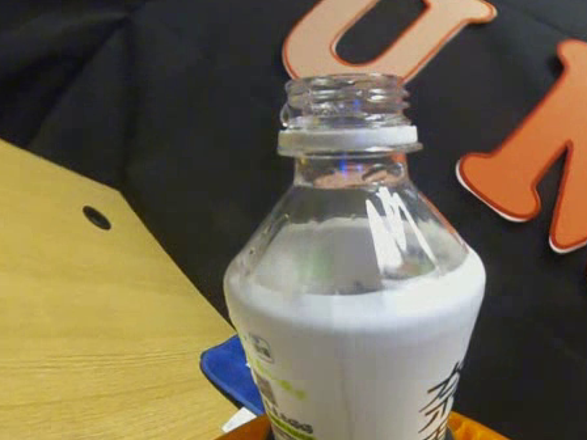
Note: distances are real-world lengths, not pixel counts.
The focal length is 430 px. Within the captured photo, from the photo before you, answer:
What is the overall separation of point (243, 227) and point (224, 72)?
28.1 centimetres

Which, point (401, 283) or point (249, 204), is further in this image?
point (249, 204)

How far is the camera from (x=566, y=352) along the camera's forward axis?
1.243 ft

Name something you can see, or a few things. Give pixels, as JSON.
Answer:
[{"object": "water bottle", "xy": [355, 328]}]

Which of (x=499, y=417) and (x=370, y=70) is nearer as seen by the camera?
(x=499, y=417)

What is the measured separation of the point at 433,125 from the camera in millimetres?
503

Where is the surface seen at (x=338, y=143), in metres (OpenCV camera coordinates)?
(0.009, -0.017, 0.081)

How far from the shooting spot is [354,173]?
0.275 feet

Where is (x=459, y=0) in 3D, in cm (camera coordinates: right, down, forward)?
(24.2, -39.6, 54.2)

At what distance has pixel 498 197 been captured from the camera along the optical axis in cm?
44.7

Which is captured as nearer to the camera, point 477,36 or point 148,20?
point 477,36

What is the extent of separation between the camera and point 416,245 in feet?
0.260

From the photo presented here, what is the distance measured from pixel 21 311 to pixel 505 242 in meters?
0.521

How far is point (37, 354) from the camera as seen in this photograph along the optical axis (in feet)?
1.006

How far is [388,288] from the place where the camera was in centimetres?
7.3

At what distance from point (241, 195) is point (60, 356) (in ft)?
1.194

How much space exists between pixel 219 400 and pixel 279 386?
36.9 cm

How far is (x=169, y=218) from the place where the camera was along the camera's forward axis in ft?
2.180
